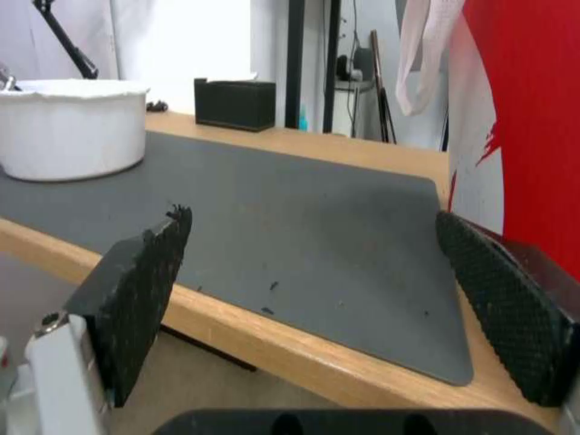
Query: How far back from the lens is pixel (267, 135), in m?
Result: Roughly 0.778 m.
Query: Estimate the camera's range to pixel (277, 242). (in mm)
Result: Roughly 335 mm.
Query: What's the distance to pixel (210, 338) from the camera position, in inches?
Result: Roughly 9.8 in.
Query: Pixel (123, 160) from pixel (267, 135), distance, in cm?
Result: Roughly 37.7 cm.
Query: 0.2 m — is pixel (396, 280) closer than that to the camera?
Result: No.
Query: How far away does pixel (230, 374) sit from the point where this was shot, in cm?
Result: Roughly 126.3 cm.
